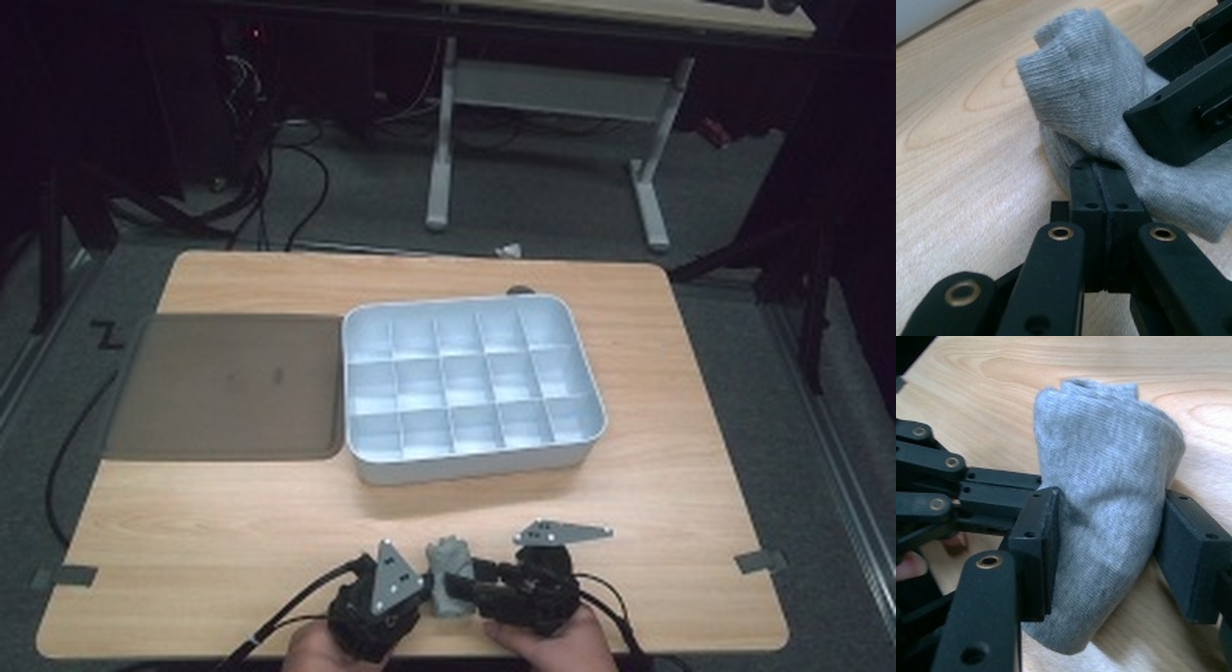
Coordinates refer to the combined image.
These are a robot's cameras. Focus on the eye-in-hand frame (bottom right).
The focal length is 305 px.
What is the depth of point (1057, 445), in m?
0.09
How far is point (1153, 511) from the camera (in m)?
0.09
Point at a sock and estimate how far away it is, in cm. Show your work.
Pixel: (1101, 455)
Edge pixels: (1102, 623), (1110, 385)
Size in pixels = √((1110 - 1102)² + (623 - 385)²) = 238 px
Real size ≈ 6.7 cm
Depth = focal length × real size / size in pixels = 305 × 6.7 / 238 = 8.6 cm
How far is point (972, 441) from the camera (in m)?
0.22
